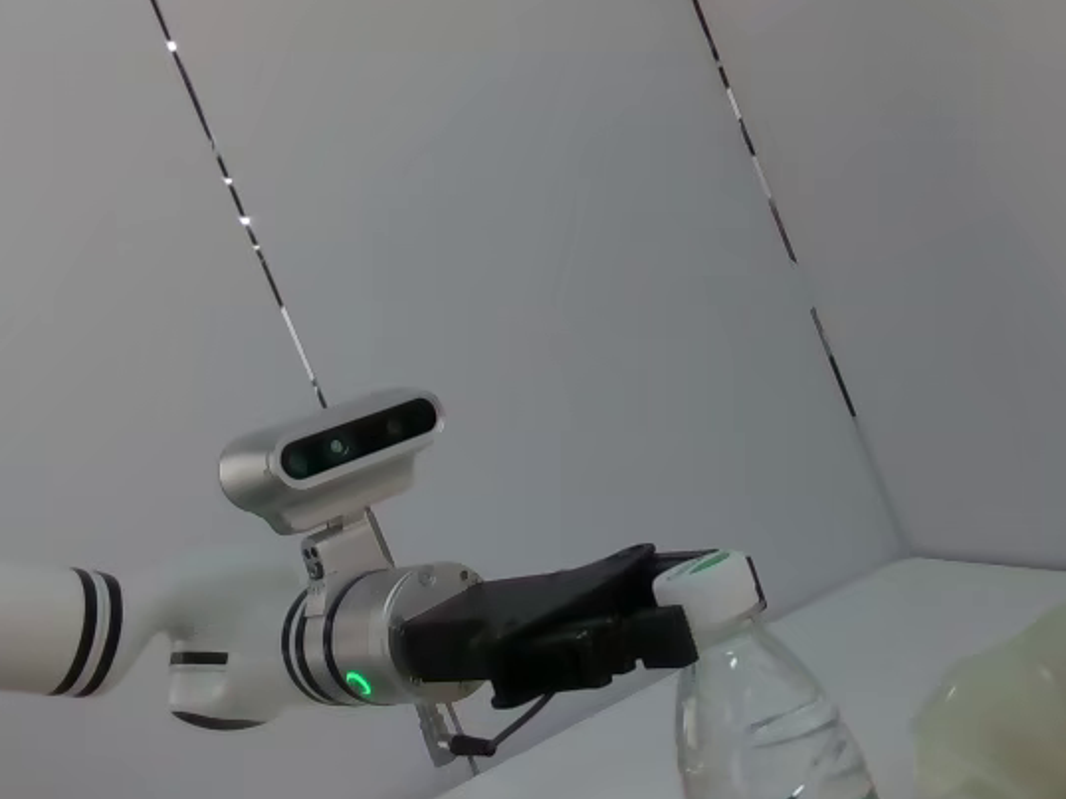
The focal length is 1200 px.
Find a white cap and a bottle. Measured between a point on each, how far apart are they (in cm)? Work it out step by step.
White cap: at (714, 587), depth: about 39.2 cm
Bottle: at (775, 782), depth: about 38.1 cm
Difference in the image plane: about 6.2 cm
Depth difference = 39.2 - 38.1 = 1.1 cm
Distance = sqrt(difference in the image plane^2 + depth difference^2) = sqrt(6.2^2 + 1.1^2) = 6.3 cm
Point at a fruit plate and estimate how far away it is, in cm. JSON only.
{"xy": [991, 728], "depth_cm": 56.6}
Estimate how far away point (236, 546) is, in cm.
87.7
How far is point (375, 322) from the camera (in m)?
0.916
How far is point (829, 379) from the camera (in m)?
1.031
